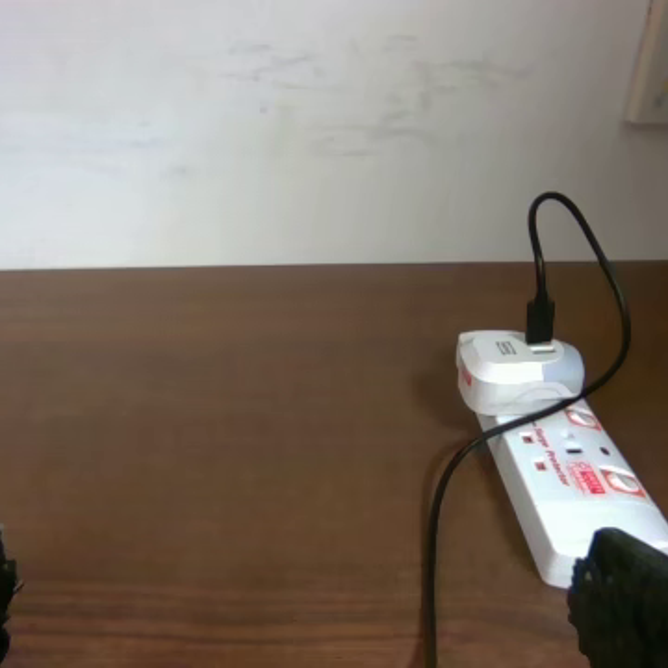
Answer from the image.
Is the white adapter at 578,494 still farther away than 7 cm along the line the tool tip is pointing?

yep

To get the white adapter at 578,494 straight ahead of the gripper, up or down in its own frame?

down

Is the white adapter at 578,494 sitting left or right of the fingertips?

right

